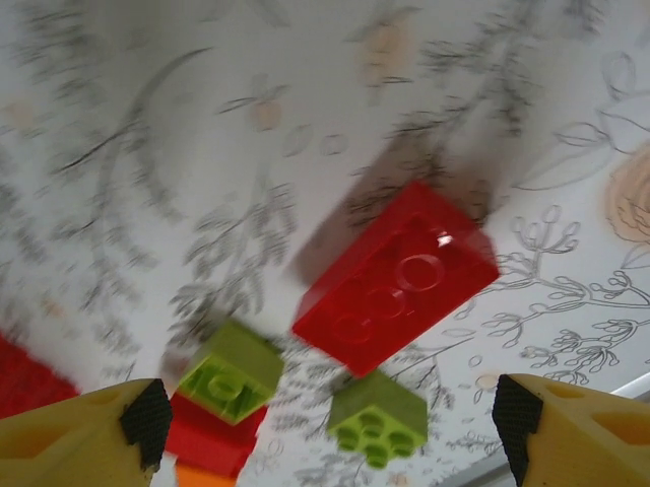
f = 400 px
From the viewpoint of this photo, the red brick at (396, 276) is 11.6 cm away.
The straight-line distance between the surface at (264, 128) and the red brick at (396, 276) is 6.0 cm.
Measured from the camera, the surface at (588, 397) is 7.5 cm away.
